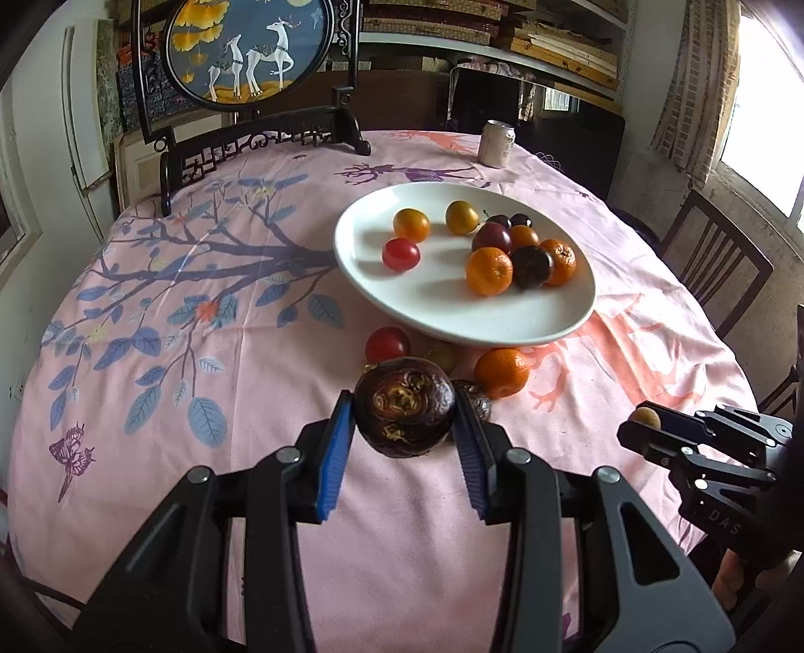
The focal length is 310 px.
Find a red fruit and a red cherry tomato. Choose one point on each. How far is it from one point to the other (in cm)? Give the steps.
Red fruit: at (492, 234), depth ≈ 27.6 cm
Red cherry tomato: at (400, 252), depth ≈ 26.0 cm
Offset across the image ≈ 9.0 cm
Depth offset = 27.6 - 26.0 = 1.6 cm
Total distance = √(offset across the image² + depth offset²) = √(9.0² + 1.6²) = 9.1 cm
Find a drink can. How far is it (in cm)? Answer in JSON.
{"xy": [498, 137], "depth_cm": 48.7}
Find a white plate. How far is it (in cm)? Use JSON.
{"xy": [431, 296], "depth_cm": 25.9}
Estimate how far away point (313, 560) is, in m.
0.123
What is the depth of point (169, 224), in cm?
33.9
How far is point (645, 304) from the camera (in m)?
0.287
